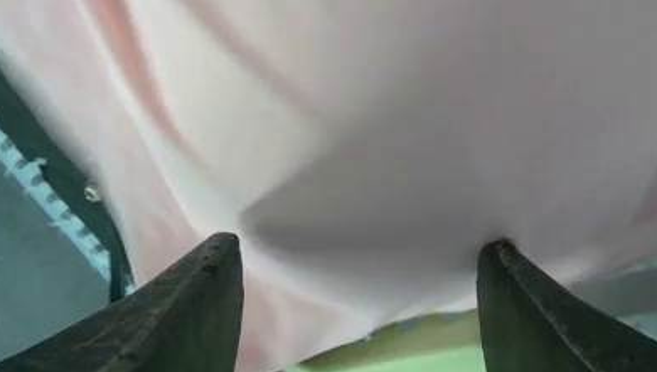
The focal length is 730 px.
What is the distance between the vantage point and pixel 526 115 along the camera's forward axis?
0.139 metres

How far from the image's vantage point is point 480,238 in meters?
0.153

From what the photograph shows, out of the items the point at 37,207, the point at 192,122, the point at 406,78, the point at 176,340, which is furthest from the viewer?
the point at 37,207

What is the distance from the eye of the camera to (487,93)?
0.140 m

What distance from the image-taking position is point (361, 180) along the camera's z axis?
0.155 meters

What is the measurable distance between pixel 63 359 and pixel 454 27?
9.0 centimetres

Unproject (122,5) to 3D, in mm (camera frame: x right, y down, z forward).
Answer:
(-46, -40, 164)

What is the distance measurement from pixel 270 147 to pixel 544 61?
0.199ft

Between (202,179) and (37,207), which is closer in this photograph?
(202,179)

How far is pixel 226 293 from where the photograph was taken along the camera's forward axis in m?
0.134

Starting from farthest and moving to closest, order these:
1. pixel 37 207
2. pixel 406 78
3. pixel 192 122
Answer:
pixel 37 207
pixel 192 122
pixel 406 78

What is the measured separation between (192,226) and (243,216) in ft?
0.069

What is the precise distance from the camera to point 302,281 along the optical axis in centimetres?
17.1

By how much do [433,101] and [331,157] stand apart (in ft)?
0.083

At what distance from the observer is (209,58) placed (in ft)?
0.515

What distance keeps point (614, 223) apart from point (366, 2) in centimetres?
6.7

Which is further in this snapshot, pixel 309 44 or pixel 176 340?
pixel 309 44

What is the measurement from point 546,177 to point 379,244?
1.54 inches

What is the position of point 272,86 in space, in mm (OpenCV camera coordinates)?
(-12, -21, 154)

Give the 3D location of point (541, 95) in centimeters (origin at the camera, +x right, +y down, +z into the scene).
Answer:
(4.1, -1.7, 13.7)

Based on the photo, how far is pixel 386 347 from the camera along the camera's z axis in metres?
0.182

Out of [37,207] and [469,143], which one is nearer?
[469,143]

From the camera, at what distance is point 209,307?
0.120 m
